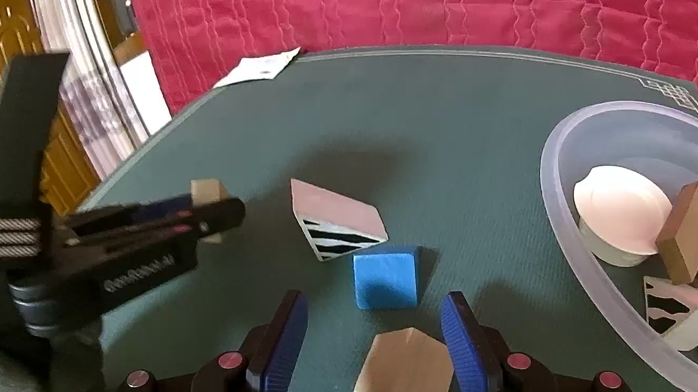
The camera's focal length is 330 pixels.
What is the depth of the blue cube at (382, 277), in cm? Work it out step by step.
Actual size ≈ 3.0 cm
Edges: (354, 278), (418, 277)
Size in the image = √((418 - 354)² + (278 - 277)²) = 64 px
Depth = focal length · actual size / size in the image = 330 · 3.0 / 64 = 15.5 cm
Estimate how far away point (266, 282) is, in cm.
17.7
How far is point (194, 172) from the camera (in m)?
0.294
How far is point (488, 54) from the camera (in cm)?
37.0
